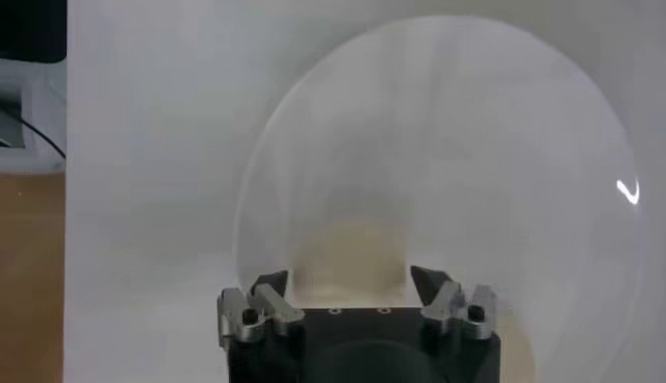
From where the picture was taken, the bun at (349, 255) is about 9.7 inches away.
Looking through the camera, the spot at pixel (388, 351) is about 5.3 inches away.
The distance separating the bun at (349, 255) and the spot at pixel (90, 119) is roughly 7.7 inches.
Of the spot at pixel (497, 222) and the spot at pixel (90, 119), the one sitting further away is the spot at pixel (497, 222).
Of the two, the spot at pixel (524, 297) and the spot at pixel (198, 19), the farther is the spot at pixel (524, 297).
The image puts the spot at pixel (237, 257) at a depth of 9.2 inches.
The spot at pixel (405, 222) and the spot at pixel (388, 351) sit about 5.1 inches from each other.
As the crow flies, the spot at pixel (524, 297) to the spot at pixel (497, 222) is 2.6 inches.
